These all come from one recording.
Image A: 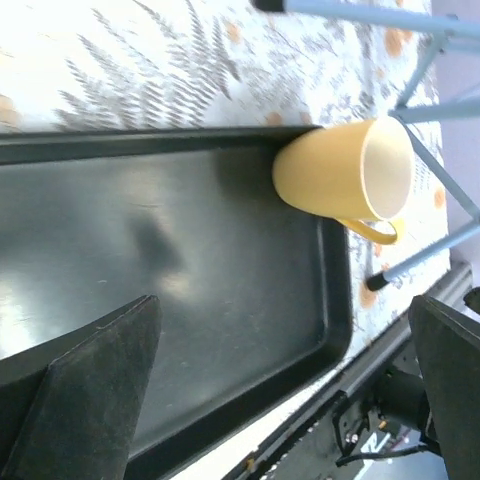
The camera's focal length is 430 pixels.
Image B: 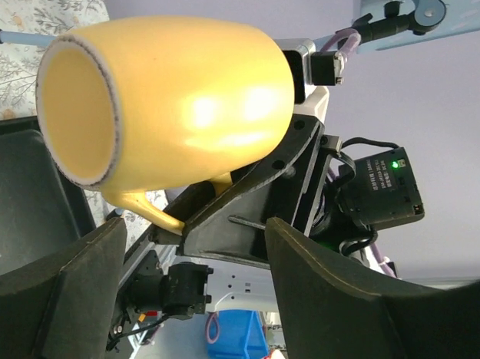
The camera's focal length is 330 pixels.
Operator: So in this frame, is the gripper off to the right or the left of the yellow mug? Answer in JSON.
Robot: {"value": "right"}
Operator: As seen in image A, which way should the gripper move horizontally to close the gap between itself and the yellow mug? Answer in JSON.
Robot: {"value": "right"}
